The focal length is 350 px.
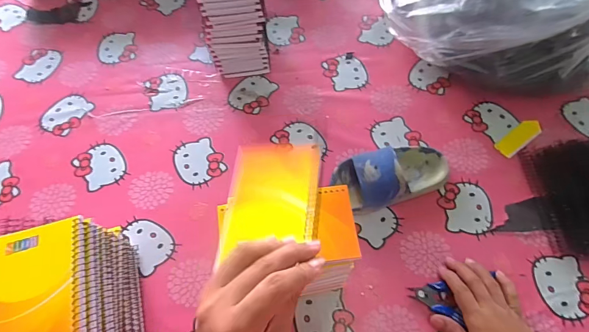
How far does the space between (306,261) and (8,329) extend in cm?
29.1

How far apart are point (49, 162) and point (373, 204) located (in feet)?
1.679

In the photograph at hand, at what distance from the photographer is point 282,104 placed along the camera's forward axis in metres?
0.597

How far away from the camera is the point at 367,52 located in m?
0.646

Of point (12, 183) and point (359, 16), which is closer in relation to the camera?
point (12, 183)

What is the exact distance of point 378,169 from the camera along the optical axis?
0.480 metres

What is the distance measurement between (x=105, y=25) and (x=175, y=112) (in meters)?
0.279

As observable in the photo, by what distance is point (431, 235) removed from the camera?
48.8 cm

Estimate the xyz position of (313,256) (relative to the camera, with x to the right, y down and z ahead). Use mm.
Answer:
(14, 66, 253)

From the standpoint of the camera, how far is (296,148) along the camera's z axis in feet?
1.825

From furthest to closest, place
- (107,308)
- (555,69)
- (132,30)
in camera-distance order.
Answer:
(132,30), (555,69), (107,308)

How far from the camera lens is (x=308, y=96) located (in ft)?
1.982

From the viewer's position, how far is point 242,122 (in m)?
0.583

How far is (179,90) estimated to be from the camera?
2.030 feet

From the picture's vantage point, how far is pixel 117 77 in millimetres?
636

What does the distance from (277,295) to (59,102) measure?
1.943ft

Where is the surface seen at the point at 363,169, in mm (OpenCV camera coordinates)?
(98, 6, 490)

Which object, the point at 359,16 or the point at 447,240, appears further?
the point at 359,16

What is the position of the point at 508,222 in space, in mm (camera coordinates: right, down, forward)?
(303, 80, 492)

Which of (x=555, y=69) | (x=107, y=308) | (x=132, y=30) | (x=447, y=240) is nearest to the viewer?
(x=107, y=308)

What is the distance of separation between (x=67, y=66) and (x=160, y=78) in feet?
0.611

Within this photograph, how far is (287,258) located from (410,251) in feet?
0.956

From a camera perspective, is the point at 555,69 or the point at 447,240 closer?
the point at 447,240
